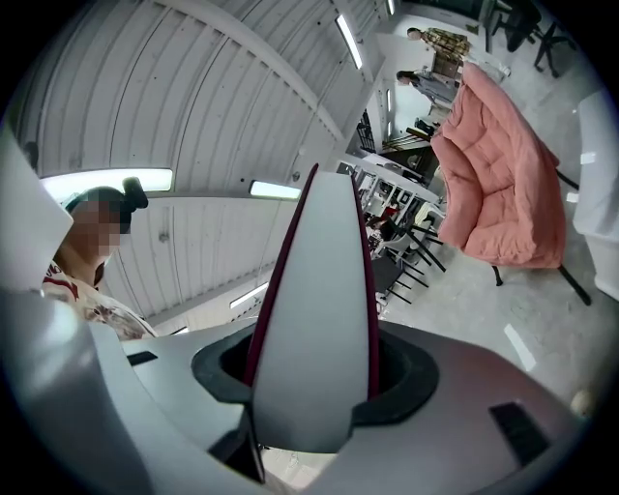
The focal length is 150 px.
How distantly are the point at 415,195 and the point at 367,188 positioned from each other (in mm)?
1160

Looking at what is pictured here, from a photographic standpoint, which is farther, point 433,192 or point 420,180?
point 420,180

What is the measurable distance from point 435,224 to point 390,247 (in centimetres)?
155.1

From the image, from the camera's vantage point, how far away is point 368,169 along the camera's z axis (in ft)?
10.444

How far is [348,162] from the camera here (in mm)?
3380

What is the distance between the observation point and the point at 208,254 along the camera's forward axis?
2.135m

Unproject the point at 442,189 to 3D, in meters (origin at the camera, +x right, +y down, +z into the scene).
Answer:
(2.906, -1.279, 2.487)

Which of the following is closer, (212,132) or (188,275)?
(212,132)

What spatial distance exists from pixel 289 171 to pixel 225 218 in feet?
5.003

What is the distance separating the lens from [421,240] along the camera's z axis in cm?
137.8

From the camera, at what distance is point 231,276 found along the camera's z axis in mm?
2908

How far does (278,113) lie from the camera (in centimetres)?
171.0

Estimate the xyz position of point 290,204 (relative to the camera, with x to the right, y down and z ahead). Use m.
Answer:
(-0.496, -0.986, 3.339)

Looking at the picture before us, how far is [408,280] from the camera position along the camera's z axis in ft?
6.890

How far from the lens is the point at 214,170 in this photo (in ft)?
5.008

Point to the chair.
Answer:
[504,184]

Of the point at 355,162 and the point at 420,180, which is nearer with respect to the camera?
the point at 355,162

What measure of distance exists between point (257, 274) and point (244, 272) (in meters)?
0.408
